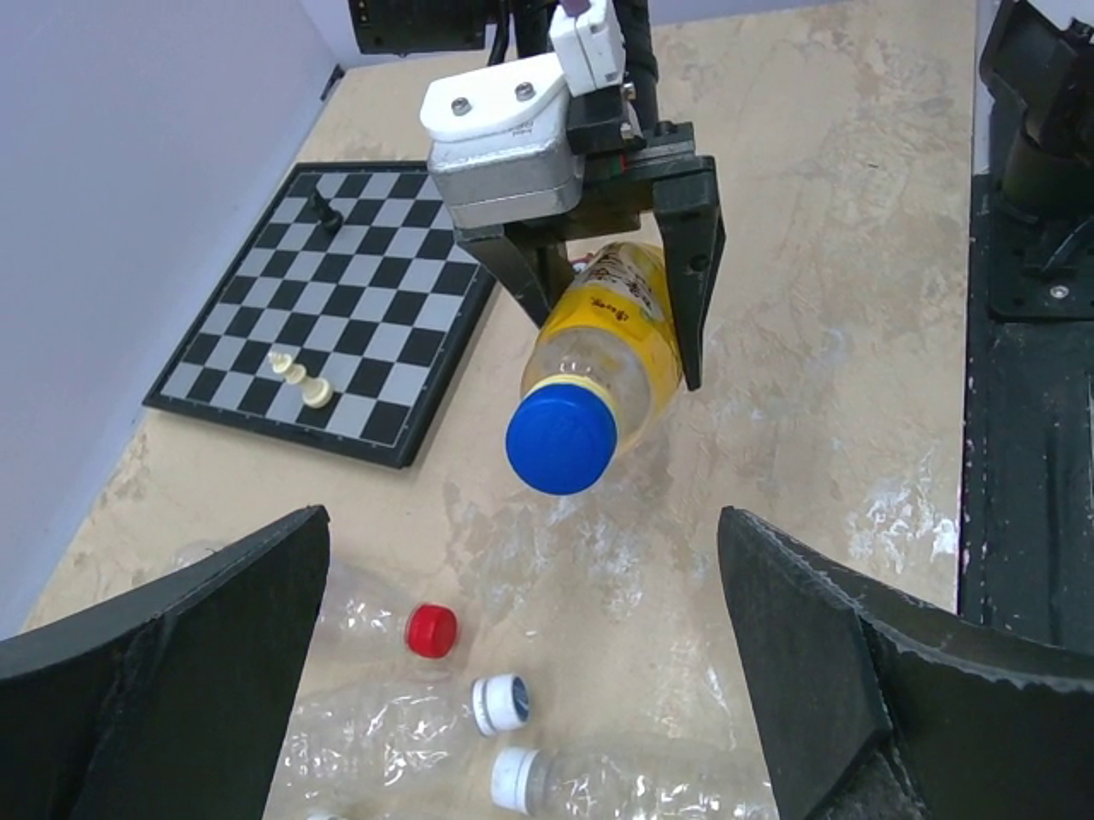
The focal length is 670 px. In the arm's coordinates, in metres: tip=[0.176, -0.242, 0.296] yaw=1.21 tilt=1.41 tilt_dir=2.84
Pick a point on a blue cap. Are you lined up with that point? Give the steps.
Blue cap: pixel (559, 439)
Spot straight below the gripper: (711, 706)
Error right in the image: about 0.000 m
Error up in the image: about 0.036 m
Image right, in the arm's axes = (cos(yaw), sin(yaw)) = (cos(1.21), sin(1.21)) = (0.353, 0.936)
Image up, in the arm's axes = (-sin(yaw), cos(yaw)) = (-0.936, 0.353)
Move = error right * image right + error up * image up = 0.000 * (0.353, 0.936) + 0.036 * (-0.936, 0.353) = (-0.034, 0.013) m
New position = tip + move = (0.176, -0.242) + (-0.034, 0.013) = (0.142, -0.229) m
Distance to move = sqrt((-0.034)^2 + 0.013^2) = 0.036 m
Lined up (within 0.02 m)? 0.036 >= 0.02, so no
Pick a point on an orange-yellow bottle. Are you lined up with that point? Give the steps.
Orange-yellow bottle: pixel (602, 374)
Spot straight below the gripper: (711, 706)
Error right in the image: about 0.009 m, ignoring height (the point only appears left of the landing spot because of the viewpoint)
Error up in the image: about 0.066 m
Image right, in the arm's axes = (cos(yaw), sin(yaw)) = (cos(1.21), sin(1.21)) = (0.353, 0.936)
Image up, in the arm's axes = (-sin(yaw), cos(yaw)) = (-0.936, 0.353)
Move = error right * image right + error up * image up = 0.009 * (0.353, 0.936) + 0.066 * (-0.936, 0.353) = (-0.059, 0.032) m
New position = tip + move = (0.176, -0.242) + (-0.059, 0.032) = (0.117, -0.210) m
Distance to move = sqrt((-0.059)^2 + 0.032^2) = 0.067 m
Lined up (within 0.02 m)? 0.067 >= 0.02, so no
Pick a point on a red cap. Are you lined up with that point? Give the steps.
Red cap: pixel (431, 627)
Spot straight below the gripper: (711, 706)
Error right in the image: about -0.155 m
Error up in the image: about 0.046 m
Image right, in the arm's axes = (cos(yaw), sin(yaw)) = (cos(1.21), sin(1.21)) = (0.353, 0.936)
Image up, in the arm's axes = (-sin(yaw), cos(yaw)) = (-0.936, 0.353)
Move = error right * image right + error up * image up = -0.155 * (0.353, 0.936) + 0.046 * (-0.936, 0.353) = (-0.098, -0.129) m
New position = tip + move = (0.176, -0.242) + (-0.098, -0.129) = (0.078, -0.371) m
Distance to move = sqrt((-0.098)^2 + (-0.129)^2) = 0.162 m
Lined up (within 0.02 m)? 0.162 >= 0.02, so no
